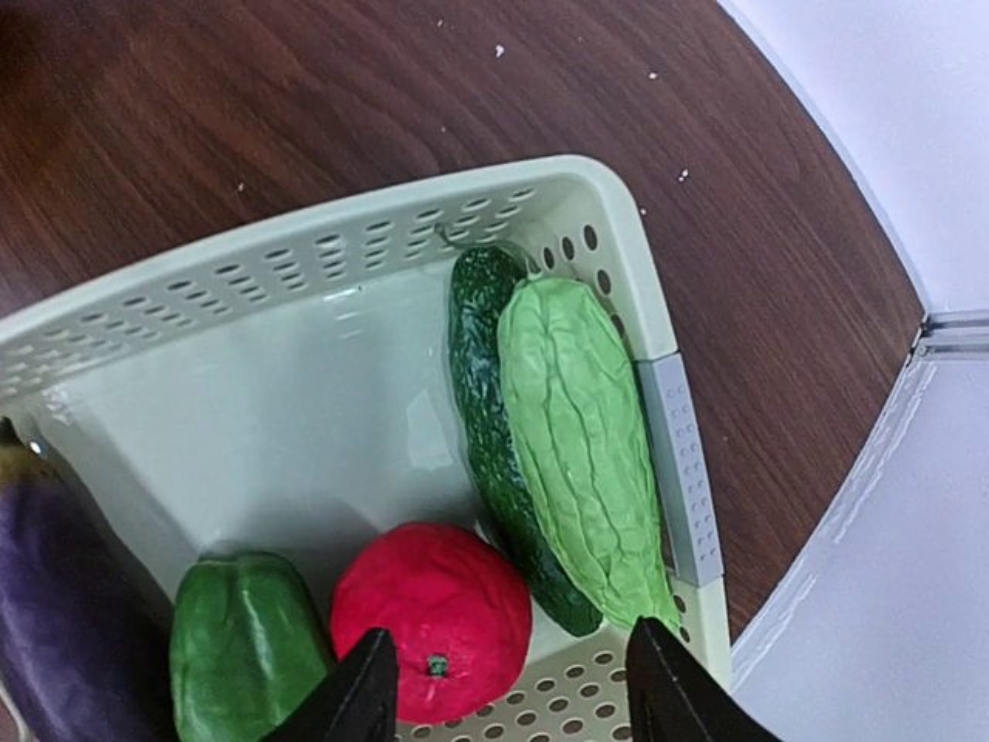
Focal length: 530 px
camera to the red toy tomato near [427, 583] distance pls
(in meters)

0.153 m

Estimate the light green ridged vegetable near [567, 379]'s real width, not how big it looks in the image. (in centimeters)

3.8 cm

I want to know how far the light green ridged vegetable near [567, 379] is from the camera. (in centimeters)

14.3 cm

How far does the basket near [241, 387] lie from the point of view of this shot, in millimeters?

190 mm

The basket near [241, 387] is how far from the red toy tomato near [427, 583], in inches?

4.2 in

